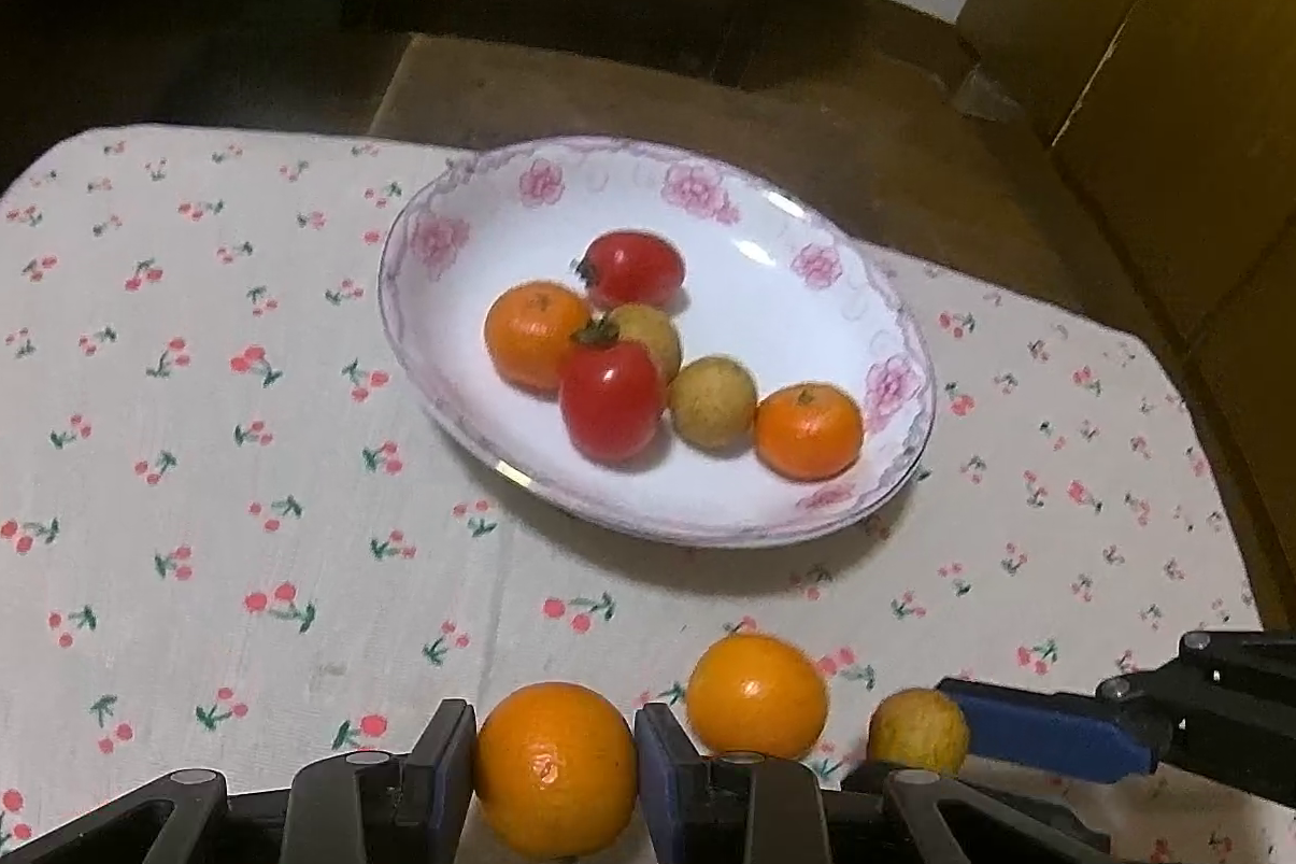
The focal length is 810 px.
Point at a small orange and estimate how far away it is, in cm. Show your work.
Pixel: (810, 437)
Opposite edges: (809, 383), (809, 480)
Size in pixels = 480 - 383 = 97 px
True size ≈ 3.0 cm
Depth = focal length * true size / size in pixels = 810 * 3.0 / 97 = 25.1 cm
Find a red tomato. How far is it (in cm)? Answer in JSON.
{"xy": [630, 267], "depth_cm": 26.1}
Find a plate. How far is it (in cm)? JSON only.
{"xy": [780, 291], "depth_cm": 29.4}
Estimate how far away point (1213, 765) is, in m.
0.125
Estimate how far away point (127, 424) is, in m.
0.222
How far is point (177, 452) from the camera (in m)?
0.221
